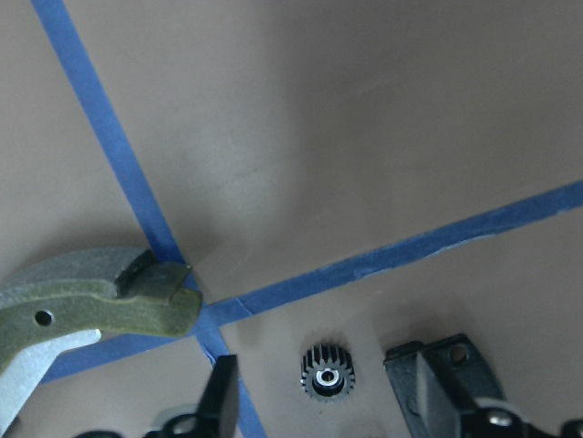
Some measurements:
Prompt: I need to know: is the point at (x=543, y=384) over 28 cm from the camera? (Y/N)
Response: N

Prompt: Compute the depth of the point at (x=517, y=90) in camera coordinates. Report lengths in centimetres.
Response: 14.9 cm

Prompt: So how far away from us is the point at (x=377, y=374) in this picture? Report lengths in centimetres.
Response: 17.9 cm

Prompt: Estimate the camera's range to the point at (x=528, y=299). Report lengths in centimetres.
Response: 16.9 cm

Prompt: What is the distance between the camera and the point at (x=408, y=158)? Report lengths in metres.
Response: 0.155 m

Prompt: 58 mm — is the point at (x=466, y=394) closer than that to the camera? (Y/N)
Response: N

